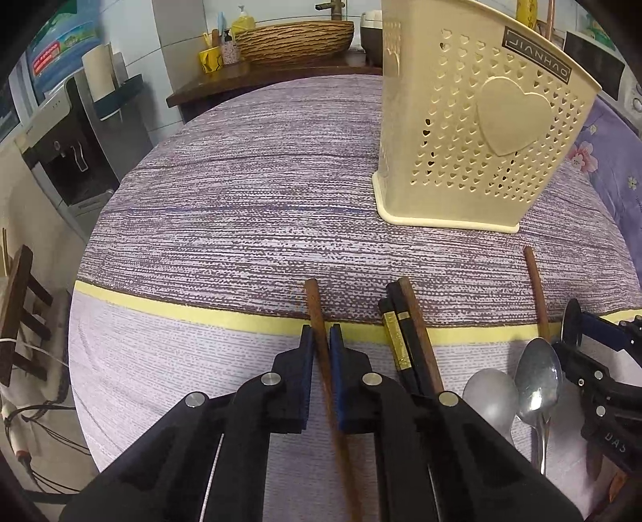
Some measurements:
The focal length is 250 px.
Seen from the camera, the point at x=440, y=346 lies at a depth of 122 millimeters.
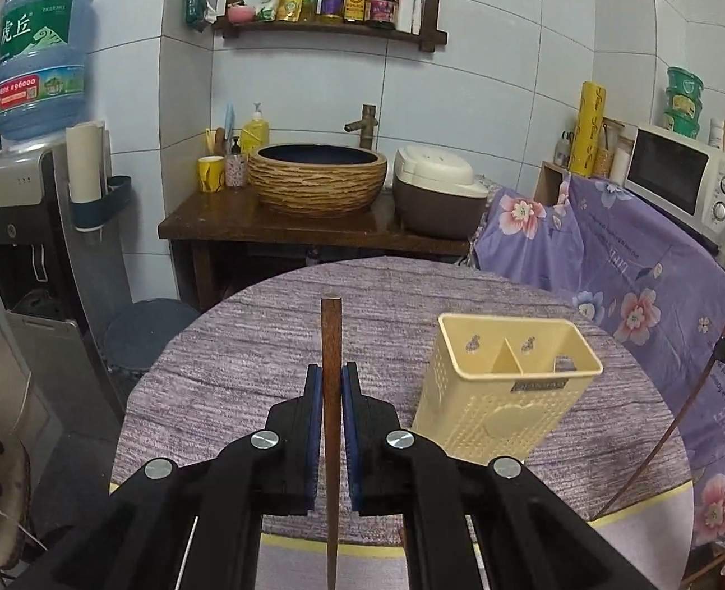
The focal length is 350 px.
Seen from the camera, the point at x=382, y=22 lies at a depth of 794 millimeters.
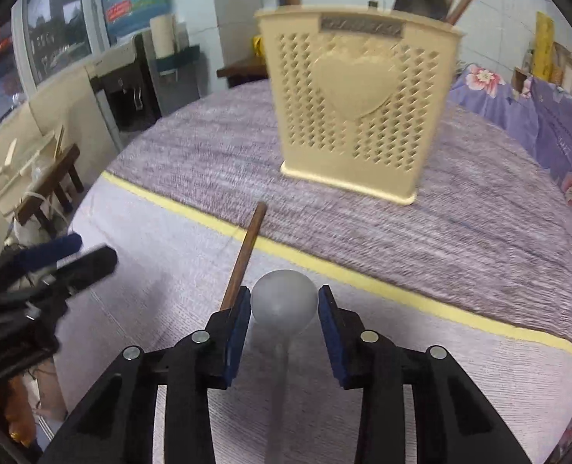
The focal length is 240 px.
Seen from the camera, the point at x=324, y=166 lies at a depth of 203 millimeters.
